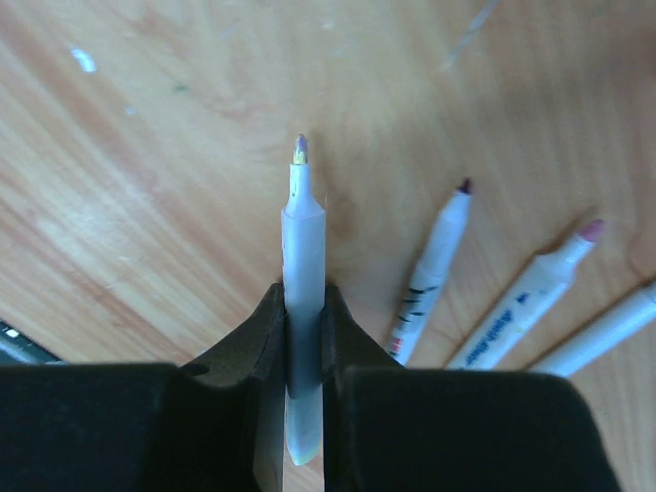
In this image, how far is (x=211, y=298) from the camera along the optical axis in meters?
0.16

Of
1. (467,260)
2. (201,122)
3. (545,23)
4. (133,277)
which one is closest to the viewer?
(545,23)

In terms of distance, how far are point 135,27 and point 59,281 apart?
0.377ft

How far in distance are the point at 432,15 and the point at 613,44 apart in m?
0.04

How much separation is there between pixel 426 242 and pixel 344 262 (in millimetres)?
29

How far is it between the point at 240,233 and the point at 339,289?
0.137 ft

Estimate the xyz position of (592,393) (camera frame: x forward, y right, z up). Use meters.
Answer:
(0.172, 0.117, -0.065)

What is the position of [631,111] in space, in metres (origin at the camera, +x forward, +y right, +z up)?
(0.097, 0.075, 0.032)

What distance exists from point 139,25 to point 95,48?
0.049 feet

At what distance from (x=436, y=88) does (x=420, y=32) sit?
0.045 ft

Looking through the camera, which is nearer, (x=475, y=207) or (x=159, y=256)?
(x=475, y=207)

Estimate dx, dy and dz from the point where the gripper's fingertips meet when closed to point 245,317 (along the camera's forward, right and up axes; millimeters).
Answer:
(15, -26, -11)

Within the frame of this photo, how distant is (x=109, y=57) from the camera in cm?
10.2

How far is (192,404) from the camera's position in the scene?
0.04 metres

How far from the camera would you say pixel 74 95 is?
110 millimetres

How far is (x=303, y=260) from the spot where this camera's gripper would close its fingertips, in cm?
3.8

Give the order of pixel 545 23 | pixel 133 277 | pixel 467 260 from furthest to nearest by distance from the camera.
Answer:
pixel 133 277 > pixel 467 260 > pixel 545 23

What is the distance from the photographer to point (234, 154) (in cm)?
11.7

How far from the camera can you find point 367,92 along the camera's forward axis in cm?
10.1

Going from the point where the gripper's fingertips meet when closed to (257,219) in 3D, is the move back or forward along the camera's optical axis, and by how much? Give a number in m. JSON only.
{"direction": "back", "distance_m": 0.018}

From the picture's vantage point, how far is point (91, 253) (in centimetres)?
15.1

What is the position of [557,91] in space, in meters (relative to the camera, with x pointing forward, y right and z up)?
(0.096, 0.056, 0.037)

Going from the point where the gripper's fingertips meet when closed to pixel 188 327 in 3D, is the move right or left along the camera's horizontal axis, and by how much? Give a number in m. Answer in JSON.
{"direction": "left", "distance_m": 0.053}

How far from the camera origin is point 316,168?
4.59 inches

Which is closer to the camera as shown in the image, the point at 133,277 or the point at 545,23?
the point at 545,23

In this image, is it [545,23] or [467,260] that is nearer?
[545,23]

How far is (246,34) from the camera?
9.5cm
